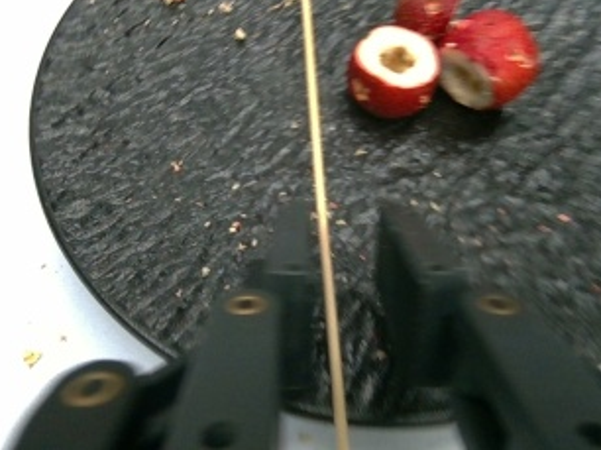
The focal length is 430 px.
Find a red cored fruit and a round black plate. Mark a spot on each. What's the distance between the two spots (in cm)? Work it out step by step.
Red cored fruit: at (393, 61), depth ~ 13.9 cm
Round black plate: at (552, 181), depth ~ 13.4 cm
Gap in the image plane ~ 6.3 cm
Depth gap = 13.9 - 13.4 = 0.5 cm
Straight-line distance = sqrt(gap in the image plane**2 + depth gap**2) = sqrt(6.3**2 + 0.5**2) = 6.3 cm
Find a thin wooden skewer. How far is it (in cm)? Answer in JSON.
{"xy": [330, 307], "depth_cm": 11.1}
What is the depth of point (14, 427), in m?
0.110
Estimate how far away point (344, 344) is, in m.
0.105
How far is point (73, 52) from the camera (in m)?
0.138
